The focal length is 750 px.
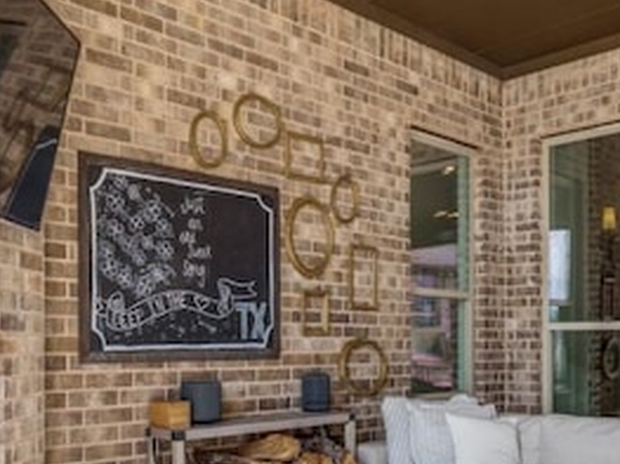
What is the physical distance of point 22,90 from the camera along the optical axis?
2568mm

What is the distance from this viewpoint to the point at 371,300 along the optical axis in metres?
4.43

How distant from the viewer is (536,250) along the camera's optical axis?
5.26m

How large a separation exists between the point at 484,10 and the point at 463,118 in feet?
2.72

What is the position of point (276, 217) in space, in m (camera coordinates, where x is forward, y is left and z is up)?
(3.99, 0.16, 0.06)

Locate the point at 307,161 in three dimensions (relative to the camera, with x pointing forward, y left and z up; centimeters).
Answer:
(424, 0, 37)

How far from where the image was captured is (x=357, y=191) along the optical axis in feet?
14.6

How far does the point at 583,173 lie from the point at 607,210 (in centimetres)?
33

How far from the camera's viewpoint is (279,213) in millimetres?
4009

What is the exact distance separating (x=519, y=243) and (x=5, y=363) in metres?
3.74

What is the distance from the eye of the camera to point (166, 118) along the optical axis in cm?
364

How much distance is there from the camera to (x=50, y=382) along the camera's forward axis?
311cm

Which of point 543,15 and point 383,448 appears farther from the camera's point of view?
point 543,15

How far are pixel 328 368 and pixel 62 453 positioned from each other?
1.54 m

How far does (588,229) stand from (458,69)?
4.63 feet

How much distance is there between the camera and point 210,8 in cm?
390

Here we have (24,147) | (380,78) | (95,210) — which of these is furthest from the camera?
(380,78)

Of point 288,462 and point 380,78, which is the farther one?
point 380,78

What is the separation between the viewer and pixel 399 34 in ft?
16.0

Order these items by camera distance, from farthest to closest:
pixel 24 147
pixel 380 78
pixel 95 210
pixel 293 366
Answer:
pixel 380 78
pixel 293 366
pixel 95 210
pixel 24 147

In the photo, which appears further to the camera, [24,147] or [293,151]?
[293,151]

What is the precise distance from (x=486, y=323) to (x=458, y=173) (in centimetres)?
108

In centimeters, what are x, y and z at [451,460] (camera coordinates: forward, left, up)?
(357, -70, -113)
